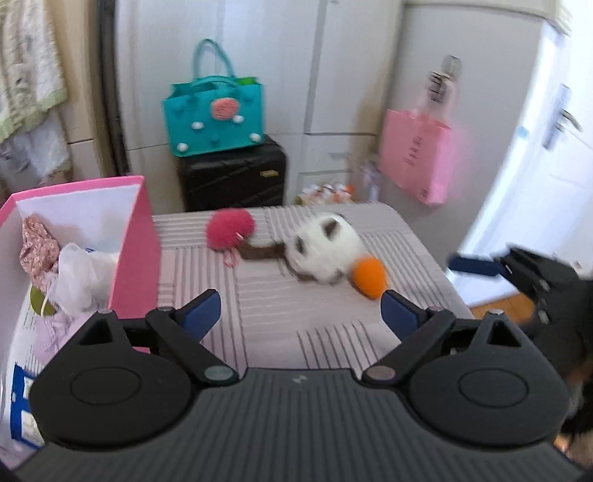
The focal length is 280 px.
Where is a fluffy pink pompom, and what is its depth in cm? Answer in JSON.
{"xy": [225, 226], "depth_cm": 32.6}
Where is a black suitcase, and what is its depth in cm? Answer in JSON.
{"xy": [248, 176], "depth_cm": 85.4}
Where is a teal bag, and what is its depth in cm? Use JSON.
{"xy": [213, 112], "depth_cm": 69.9}
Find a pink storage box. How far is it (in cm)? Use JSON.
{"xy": [102, 215], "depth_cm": 26.1}
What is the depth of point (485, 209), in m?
0.69
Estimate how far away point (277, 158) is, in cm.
87.2
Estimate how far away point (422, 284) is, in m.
0.34
